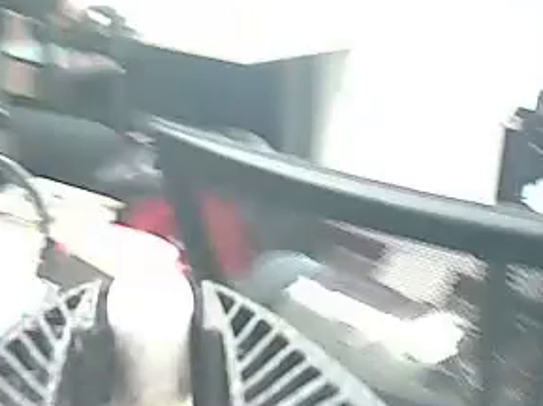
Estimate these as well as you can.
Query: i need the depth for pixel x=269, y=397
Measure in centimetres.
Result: About 10.3 centimetres.
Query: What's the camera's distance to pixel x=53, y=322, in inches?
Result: Depth: 4.6 inches.
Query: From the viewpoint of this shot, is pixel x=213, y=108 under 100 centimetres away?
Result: no
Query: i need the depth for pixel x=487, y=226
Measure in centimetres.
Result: About 60.2 centimetres from the camera.
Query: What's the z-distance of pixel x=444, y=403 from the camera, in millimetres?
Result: 669 millimetres.
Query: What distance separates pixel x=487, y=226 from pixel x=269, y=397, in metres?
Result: About 0.521 metres, straight-line.
